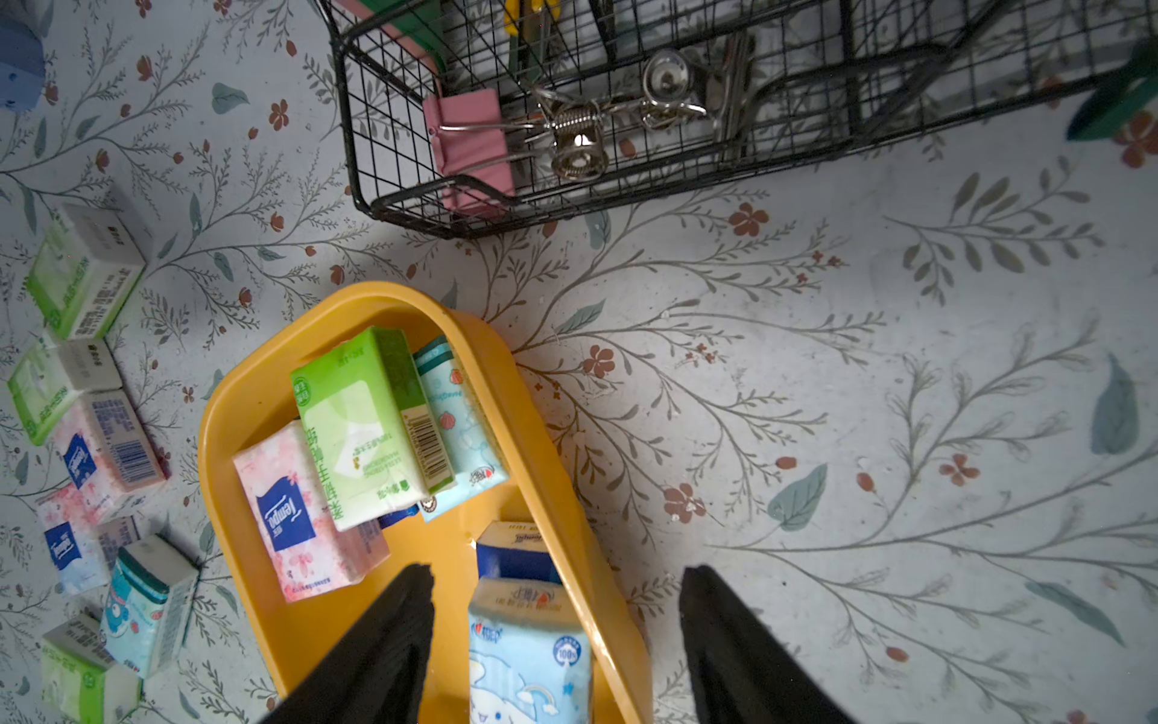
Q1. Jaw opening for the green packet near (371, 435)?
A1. 2.2 inches

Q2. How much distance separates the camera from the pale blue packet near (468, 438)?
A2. 7.9 inches

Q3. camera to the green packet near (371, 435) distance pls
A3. 7.0 inches

